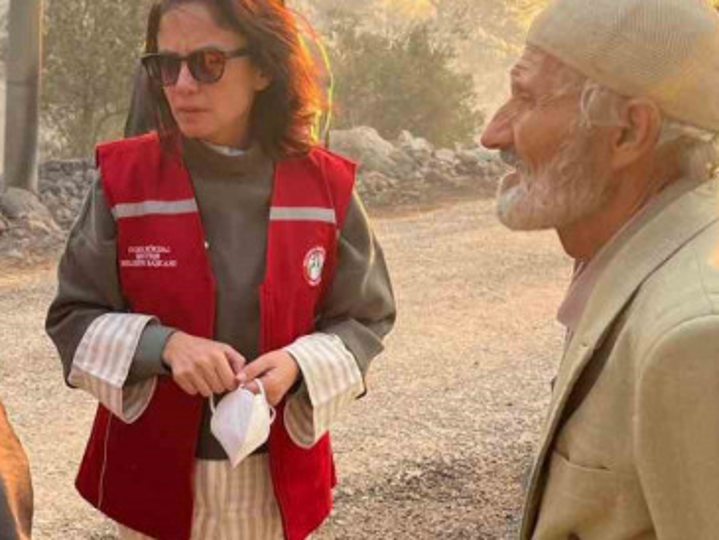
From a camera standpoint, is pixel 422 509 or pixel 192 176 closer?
pixel 192 176

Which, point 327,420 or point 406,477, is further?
point 406,477

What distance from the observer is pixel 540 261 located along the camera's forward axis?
12.1 m

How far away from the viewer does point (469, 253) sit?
40.2ft

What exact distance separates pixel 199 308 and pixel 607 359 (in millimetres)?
1346

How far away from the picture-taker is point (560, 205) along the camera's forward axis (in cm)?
211

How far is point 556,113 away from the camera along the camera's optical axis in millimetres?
2085

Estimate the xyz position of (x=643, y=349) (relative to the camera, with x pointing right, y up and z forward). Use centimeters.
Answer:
(38, -11, 179)

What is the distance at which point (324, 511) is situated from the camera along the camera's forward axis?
10.6 ft

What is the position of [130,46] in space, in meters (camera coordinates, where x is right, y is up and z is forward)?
(-3.25, 3.20, 17.56)

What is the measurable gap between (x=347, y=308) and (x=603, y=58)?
1367 millimetres

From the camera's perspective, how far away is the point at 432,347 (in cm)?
878

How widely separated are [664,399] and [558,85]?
0.59m

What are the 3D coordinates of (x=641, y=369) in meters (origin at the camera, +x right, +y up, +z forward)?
(0.38, -0.14, 1.77)

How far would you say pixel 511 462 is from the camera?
21.2 ft

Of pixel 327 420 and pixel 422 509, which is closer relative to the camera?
pixel 327 420

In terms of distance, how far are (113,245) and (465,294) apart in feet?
24.9

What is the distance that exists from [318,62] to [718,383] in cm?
187

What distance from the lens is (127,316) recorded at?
3009 millimetres

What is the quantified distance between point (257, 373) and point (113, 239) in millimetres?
517

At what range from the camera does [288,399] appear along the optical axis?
3.04 metres

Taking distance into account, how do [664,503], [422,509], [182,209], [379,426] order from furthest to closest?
[379,426], [422,509], [182,209], [664,503]

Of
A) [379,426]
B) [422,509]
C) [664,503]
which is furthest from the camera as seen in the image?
[379,426]
